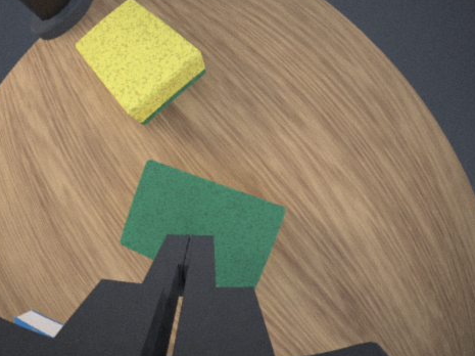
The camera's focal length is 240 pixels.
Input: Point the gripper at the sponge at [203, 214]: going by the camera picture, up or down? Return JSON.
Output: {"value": "up"}
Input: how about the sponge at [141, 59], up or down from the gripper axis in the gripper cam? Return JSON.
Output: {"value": "up"}
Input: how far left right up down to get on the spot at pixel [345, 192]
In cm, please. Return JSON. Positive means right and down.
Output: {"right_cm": 11.3, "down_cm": -2.3}
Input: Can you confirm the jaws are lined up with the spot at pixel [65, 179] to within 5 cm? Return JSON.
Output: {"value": false}
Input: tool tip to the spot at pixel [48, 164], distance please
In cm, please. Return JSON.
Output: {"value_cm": 16.8}
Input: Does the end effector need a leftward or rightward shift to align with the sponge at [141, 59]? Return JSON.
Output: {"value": "left"}
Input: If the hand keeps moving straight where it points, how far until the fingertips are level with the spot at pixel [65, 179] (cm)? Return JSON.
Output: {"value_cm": 6.7}
